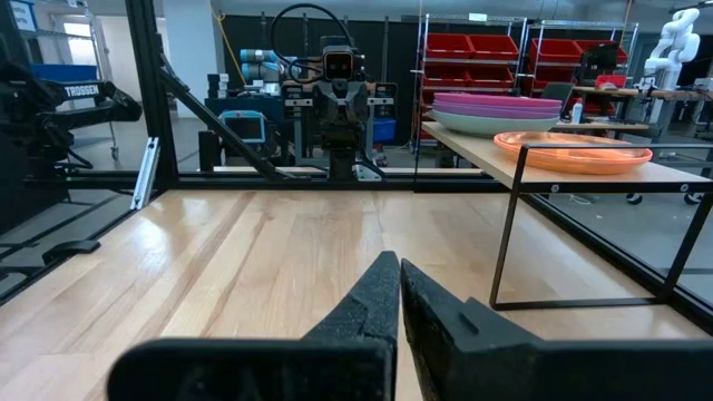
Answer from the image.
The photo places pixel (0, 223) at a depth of 237.7 cm.
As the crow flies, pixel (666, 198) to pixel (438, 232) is 381.2 cm.
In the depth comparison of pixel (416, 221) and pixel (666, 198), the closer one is pixel (416, 221).
